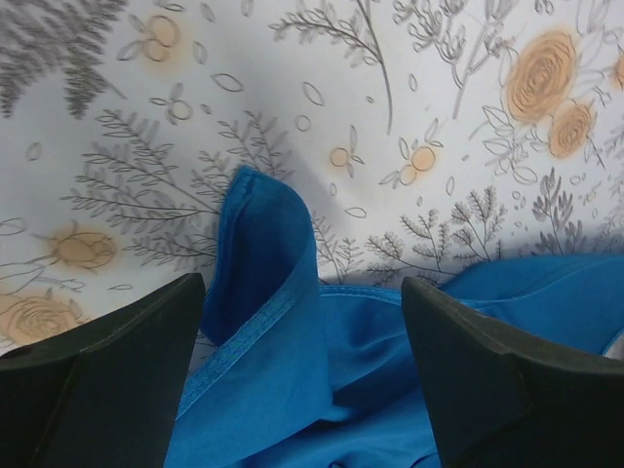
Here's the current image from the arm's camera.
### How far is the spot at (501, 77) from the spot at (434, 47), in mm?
39 mm

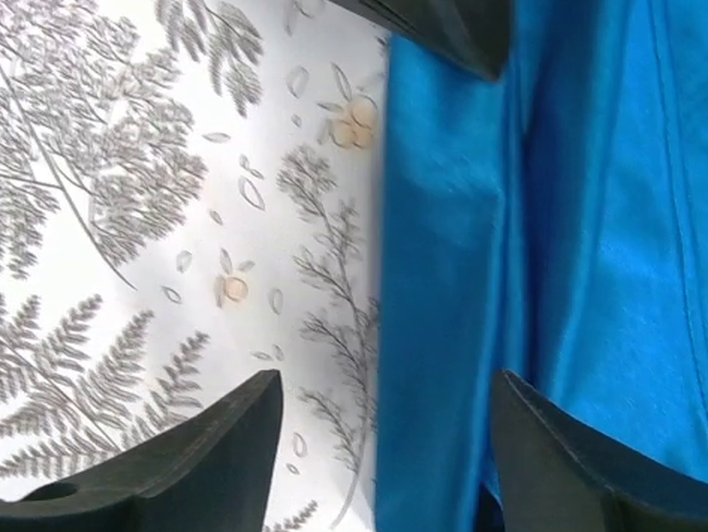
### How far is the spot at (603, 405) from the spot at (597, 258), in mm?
49 mm

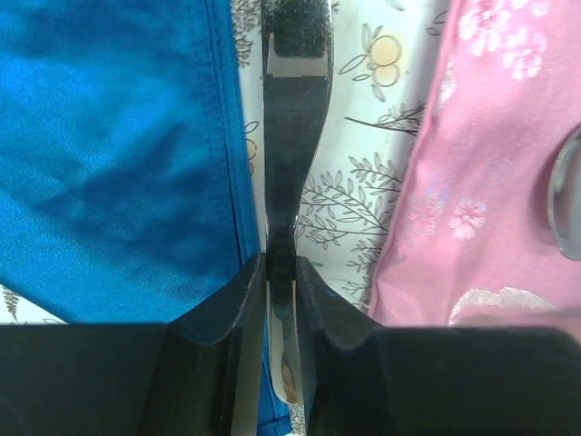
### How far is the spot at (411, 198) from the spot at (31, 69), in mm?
147 mm

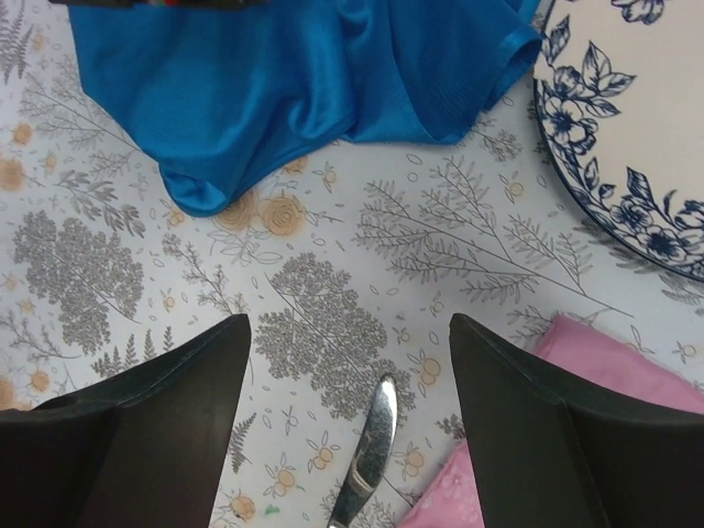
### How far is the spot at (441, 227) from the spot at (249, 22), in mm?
160 mm

